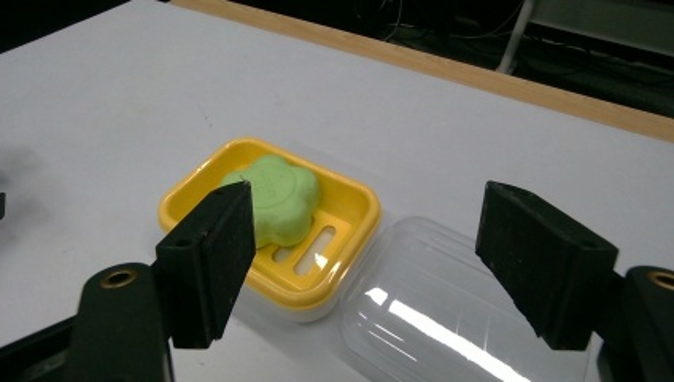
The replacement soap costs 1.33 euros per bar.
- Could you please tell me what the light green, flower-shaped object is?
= A bar of soap.
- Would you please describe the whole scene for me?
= A green flower-shaped bar of soap rests in a yellow soap dish on a white table, with a clear plastic cover lying beside it. The black fingers of an open gripper reach in from both sides. The table has a wood-coloured edge, and the area behind it is dark with some cables visible.
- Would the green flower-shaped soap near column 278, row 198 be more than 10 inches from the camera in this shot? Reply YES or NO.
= NO
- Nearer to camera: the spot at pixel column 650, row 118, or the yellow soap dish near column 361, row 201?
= yellow soap dish near column 361, row 201
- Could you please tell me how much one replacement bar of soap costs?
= 1.33 euros
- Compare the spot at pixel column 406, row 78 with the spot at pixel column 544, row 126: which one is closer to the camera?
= spot at pixel column 544, row 126
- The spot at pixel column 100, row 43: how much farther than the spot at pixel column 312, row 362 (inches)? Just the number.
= 9.9
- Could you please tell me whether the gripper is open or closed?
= It is open.
